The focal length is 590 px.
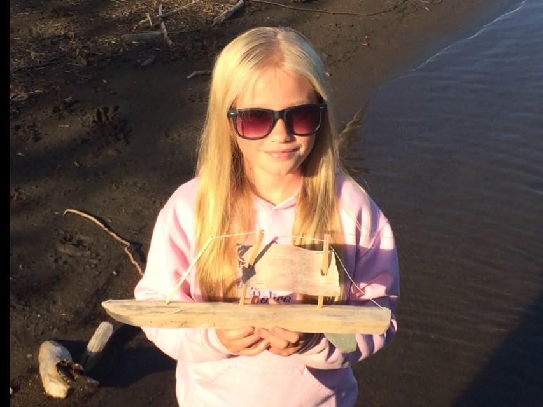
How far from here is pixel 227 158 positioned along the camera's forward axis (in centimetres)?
239

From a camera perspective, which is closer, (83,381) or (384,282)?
(384,282)

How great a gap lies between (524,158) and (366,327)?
248 inches

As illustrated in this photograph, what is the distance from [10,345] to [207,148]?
274cm

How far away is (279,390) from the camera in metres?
2.32

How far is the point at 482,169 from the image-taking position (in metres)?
7.20

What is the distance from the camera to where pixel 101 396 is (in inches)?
162

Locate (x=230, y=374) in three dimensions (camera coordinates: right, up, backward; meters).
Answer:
(-0.16, -0.68, -2.33)

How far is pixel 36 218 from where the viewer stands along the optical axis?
5452mm

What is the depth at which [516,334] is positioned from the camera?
5255mm

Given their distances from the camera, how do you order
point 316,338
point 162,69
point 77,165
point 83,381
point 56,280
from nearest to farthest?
1. point 316,338
2. point 83,381
3. point 56,280
4. point 77,165
5. point 162,69

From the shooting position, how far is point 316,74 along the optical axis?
2.23 m

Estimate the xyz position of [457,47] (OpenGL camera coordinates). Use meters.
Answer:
(3.24, 2.73, -10.26)

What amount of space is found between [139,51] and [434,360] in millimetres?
5696

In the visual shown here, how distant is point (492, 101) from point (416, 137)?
1.75 meters

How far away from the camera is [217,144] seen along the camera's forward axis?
242cm

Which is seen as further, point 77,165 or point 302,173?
point 77,165

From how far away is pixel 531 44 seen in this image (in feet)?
33.7

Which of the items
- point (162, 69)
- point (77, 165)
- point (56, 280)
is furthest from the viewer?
point (162, 69)

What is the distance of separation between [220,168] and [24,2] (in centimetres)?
781

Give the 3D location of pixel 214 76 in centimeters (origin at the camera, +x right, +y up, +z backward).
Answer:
(-22, 50, -234)

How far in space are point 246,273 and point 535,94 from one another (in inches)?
321

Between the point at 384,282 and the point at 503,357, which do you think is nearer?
the point at 384,282
